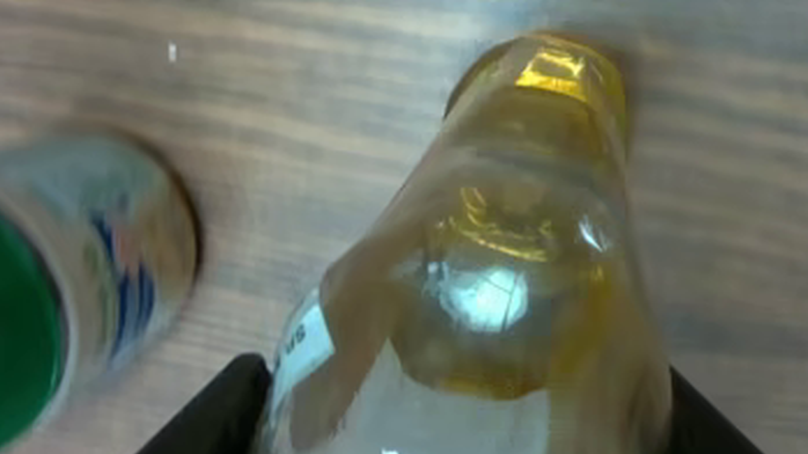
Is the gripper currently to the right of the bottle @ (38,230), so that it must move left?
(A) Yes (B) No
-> (A)
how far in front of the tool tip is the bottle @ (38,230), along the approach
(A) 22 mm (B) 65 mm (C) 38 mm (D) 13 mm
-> (B)
